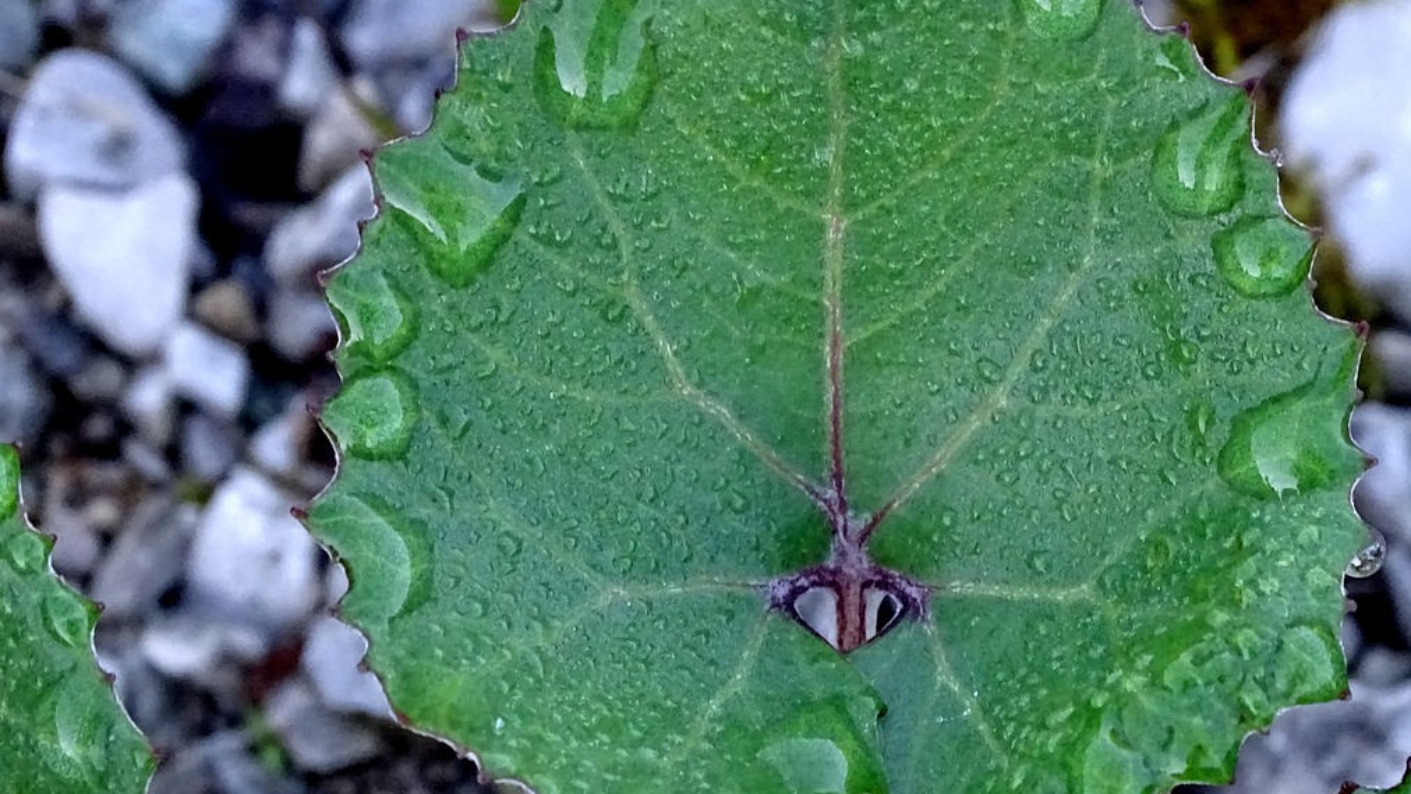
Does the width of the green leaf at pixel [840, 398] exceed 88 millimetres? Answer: no
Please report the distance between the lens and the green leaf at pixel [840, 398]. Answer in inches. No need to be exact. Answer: The green leaf at pixel [840, 398] sits about 6 inches away.
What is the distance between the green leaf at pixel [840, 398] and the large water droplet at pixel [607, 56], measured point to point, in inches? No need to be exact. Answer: Looks like 1 inch.
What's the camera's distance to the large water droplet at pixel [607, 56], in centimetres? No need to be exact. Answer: 15 centimetres from the camera.
